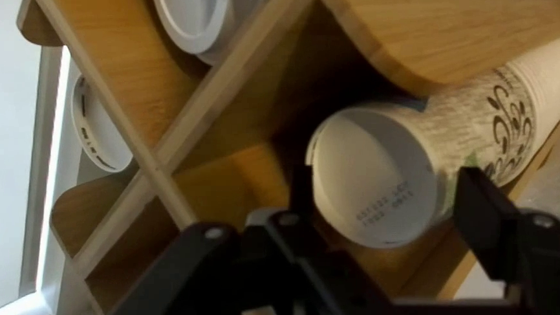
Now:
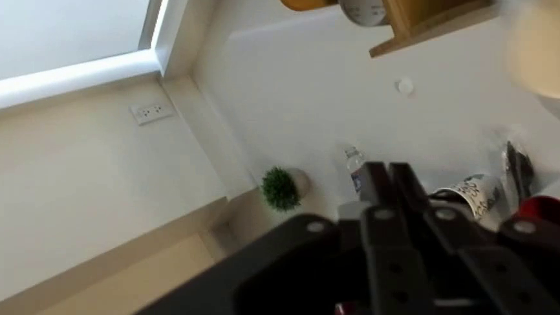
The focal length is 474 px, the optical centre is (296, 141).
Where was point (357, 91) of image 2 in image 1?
hidden
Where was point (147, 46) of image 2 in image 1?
[31, 289]
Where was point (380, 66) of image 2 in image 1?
hidden
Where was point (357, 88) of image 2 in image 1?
hidden
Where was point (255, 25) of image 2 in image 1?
hidden
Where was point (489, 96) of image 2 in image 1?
hidden
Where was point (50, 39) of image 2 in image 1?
out of view
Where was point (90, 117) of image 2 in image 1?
out of view
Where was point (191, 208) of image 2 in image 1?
out of view
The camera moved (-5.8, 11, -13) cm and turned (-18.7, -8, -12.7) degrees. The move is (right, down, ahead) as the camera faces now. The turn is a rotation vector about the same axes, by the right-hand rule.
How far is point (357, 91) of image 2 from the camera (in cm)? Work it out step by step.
In image 1: hidden, so can't triangulate
Depth ≈ 100.0 cm
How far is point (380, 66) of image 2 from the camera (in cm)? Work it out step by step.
In image 1: hidden, so can't triangulate
Depth ≈ 93.1 cm
